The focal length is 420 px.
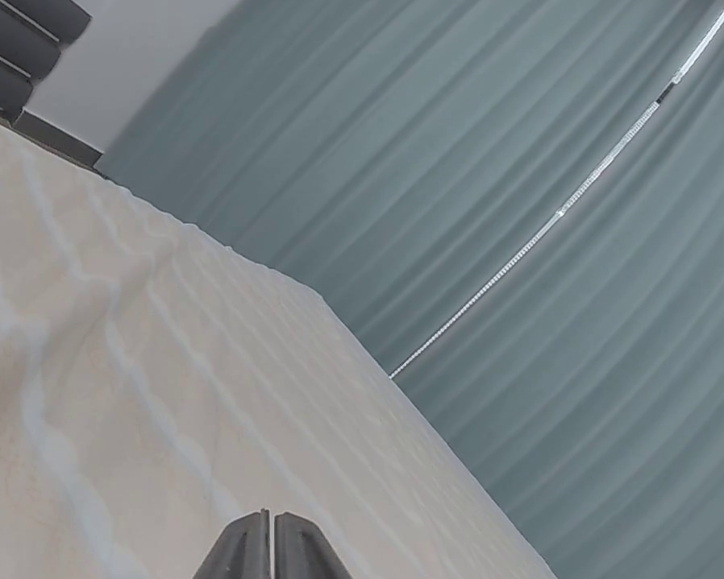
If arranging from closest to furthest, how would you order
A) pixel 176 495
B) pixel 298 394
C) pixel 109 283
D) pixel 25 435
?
pixel 25 435
pixel 176 495
pixel 109 283
pixel 298 394

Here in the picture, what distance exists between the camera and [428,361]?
52.90 inches

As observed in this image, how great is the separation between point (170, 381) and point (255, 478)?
7.6 centimetres

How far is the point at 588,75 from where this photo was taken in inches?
54.50

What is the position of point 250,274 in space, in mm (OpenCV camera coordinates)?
(-173, -25, 637)

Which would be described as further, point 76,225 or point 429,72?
point 429,72

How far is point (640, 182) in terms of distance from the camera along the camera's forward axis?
1.309m

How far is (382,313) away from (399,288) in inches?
3.91

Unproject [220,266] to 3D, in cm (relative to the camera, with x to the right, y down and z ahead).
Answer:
(-18.3, -3.2, 52.3)

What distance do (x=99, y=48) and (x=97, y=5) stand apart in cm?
19.1

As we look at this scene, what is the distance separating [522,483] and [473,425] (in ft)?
0.810

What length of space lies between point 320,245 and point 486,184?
0.604 metres

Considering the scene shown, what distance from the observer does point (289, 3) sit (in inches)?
63.34

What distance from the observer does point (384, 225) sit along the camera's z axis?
4.729ft

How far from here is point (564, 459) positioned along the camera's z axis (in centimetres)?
124.1

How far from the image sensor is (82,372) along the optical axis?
0.164 m

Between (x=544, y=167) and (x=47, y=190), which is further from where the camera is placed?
(x=544, y=167)

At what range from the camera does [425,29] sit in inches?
59.23

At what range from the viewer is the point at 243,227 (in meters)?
1.542

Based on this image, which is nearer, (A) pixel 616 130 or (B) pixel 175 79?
(A) pixel 616 130

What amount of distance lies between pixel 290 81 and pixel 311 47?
0.176 metres

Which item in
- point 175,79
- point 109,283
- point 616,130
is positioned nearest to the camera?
point 109,283

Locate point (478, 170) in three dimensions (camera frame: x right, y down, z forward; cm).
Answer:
(40.3, -40.2, 141.6)
